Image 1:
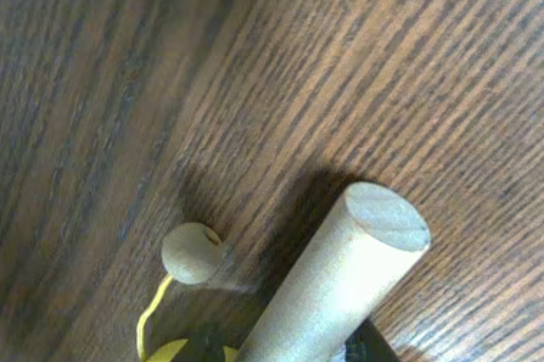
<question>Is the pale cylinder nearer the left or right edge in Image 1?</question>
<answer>Right</answer>
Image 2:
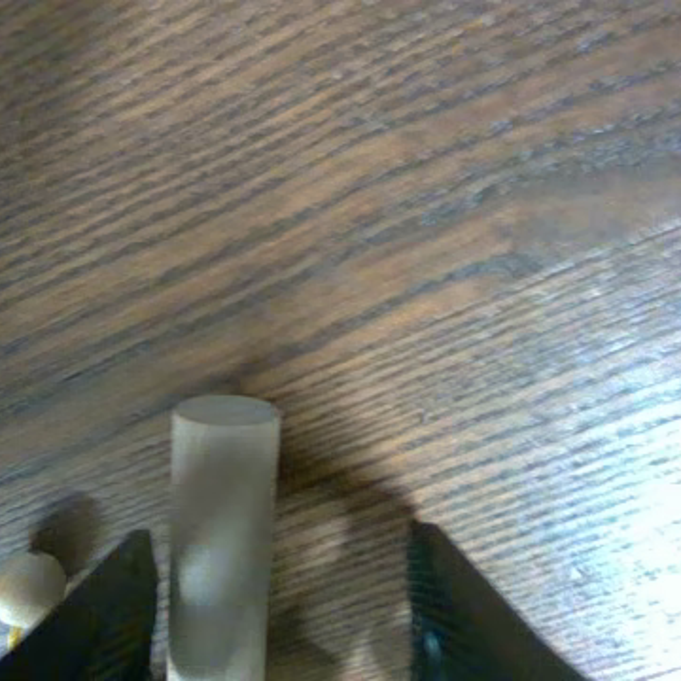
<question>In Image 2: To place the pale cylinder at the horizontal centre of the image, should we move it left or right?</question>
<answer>Right</answer>
